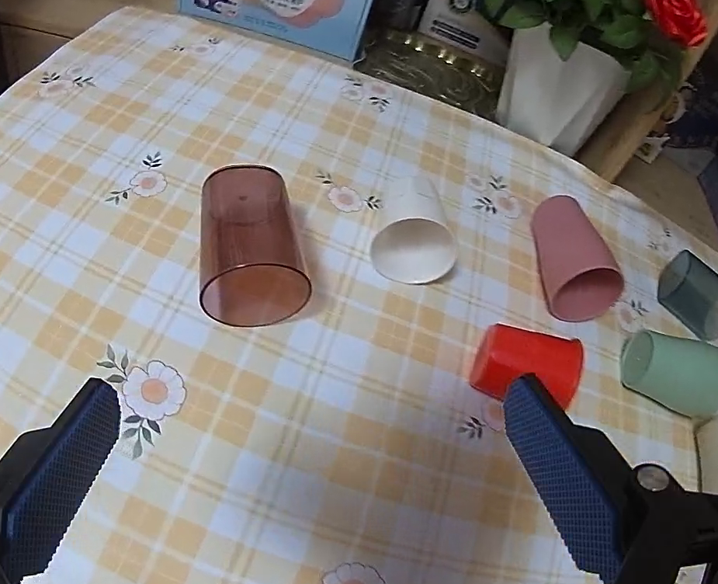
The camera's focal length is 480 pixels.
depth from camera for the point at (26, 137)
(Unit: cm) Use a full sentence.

In this image, the depth of the point at (26, 137) is roughly 34.1 centimeters.

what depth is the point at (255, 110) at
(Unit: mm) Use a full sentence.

From the viewpoint of this photo, the point at (255, 110) is 446 millimeters away.

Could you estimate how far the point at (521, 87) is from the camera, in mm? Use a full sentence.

The point at (521, 87) lies at roughly 521 millimeters from the camera.

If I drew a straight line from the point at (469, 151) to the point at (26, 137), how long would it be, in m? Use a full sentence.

The vector from the point at (469, 151) to the point at (26, 137) has a length of 0.459 meters.

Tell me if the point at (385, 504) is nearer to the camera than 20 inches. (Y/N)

Y

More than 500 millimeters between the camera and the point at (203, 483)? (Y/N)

N

